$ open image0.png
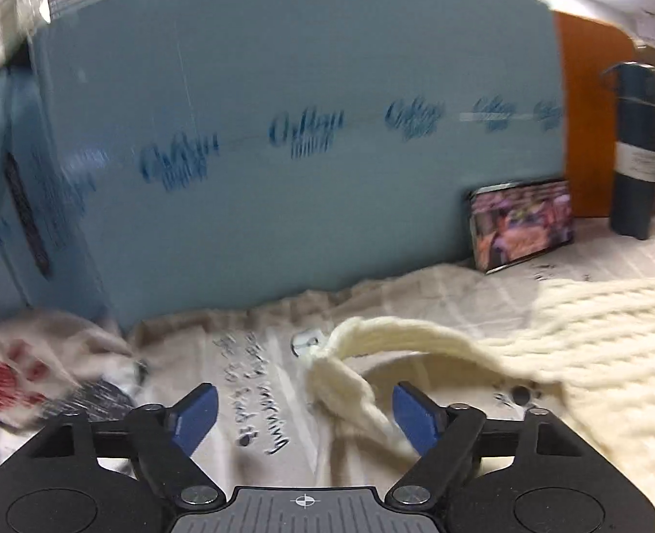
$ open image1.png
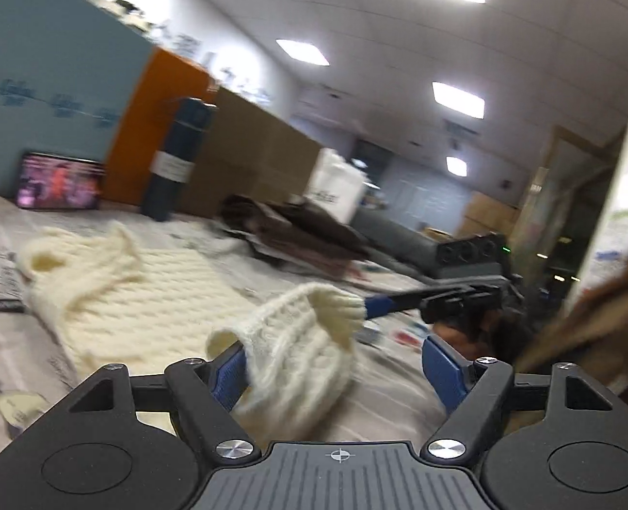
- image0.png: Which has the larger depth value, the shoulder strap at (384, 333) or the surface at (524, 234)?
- the surface at (524, 234)
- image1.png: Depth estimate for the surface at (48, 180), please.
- about 37 cm
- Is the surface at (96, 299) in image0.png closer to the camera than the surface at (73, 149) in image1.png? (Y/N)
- Y
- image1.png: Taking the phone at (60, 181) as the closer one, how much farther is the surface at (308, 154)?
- about 54 cm
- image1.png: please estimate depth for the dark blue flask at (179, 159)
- about 57 cm
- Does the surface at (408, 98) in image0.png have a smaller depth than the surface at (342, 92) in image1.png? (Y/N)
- Y
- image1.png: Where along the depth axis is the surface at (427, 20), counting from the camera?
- about 248 cm
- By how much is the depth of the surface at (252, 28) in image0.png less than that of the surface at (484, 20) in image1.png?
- 189 cm
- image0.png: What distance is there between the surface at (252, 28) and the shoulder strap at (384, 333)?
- about 20 cm
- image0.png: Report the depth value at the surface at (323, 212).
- about 25 cm
